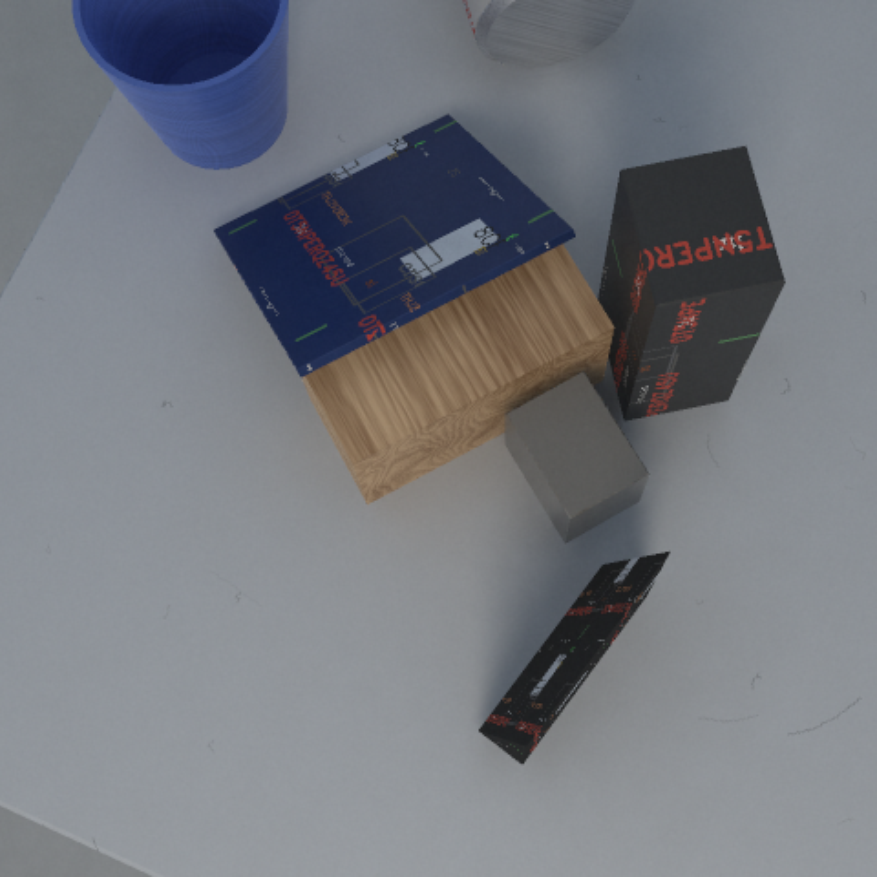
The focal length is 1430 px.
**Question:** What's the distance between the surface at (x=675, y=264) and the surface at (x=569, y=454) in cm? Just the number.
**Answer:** 10.2

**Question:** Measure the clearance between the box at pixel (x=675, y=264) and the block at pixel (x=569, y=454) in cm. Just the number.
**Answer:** 1.3

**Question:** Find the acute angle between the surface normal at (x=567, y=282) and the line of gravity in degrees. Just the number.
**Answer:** 0

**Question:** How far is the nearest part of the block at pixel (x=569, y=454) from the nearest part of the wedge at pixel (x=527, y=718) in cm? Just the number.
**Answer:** 1.5

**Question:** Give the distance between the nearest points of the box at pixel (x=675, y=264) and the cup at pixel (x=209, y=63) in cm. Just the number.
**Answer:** 15.5

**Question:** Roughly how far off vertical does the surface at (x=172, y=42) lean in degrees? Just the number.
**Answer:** 9

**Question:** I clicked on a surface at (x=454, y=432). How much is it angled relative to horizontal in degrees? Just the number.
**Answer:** 90

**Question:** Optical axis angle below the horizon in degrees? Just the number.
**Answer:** 73

